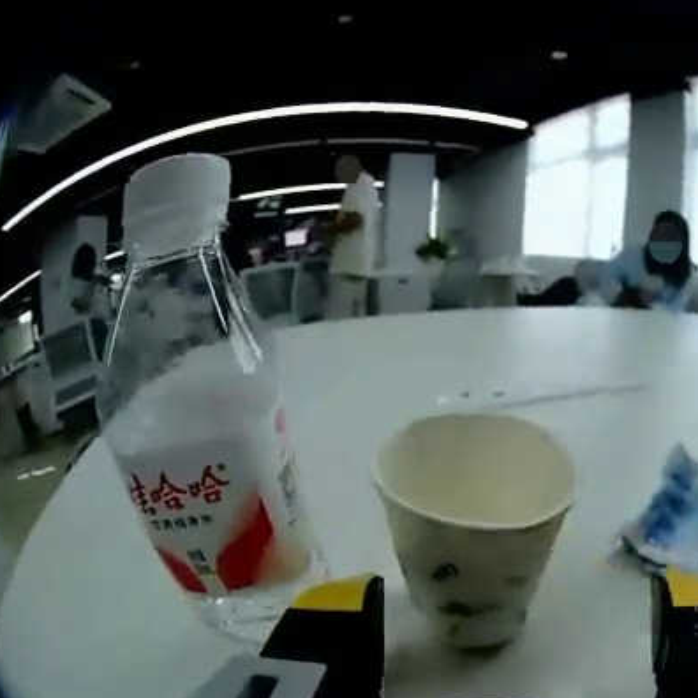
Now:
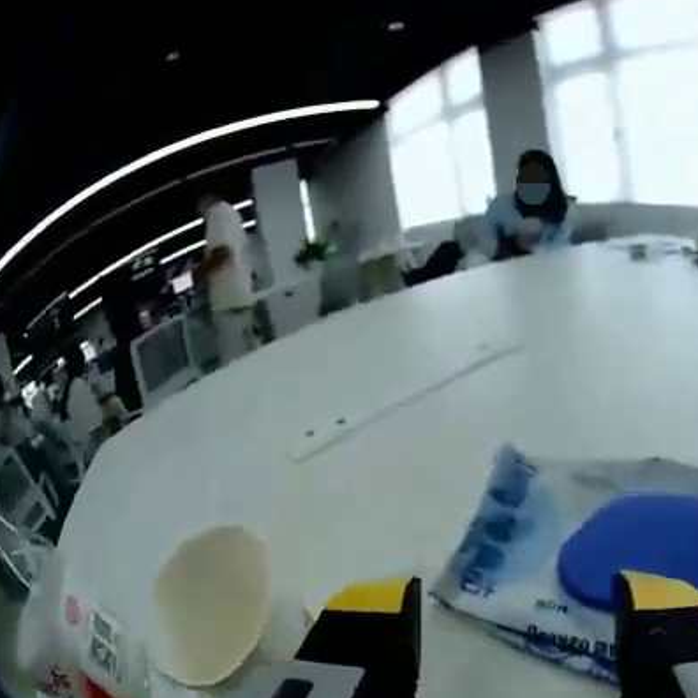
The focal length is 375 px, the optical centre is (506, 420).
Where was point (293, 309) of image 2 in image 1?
[405, 296]
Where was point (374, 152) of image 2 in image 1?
[512, 172]
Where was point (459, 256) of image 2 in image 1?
[577, 294]
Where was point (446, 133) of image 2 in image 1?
[586, 172]
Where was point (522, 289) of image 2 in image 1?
[652, 338]
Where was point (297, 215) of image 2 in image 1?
[423, 210]
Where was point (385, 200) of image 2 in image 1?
[513, 220]
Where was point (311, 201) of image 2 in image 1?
[440, 201]
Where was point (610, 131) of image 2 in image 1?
out of view
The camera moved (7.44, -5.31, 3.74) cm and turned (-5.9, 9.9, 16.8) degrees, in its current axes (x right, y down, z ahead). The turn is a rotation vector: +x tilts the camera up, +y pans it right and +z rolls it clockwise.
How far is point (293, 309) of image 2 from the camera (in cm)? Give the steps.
Same point in image 1: (405, 296)
Lens distortion: too large to triangulate
Depth ≈ 240.0 cm
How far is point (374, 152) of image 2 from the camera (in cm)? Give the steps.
Same point in image 1: (512, 172)
Lens distortion: too large to triangulate
Depth ≈ 355.6 cm
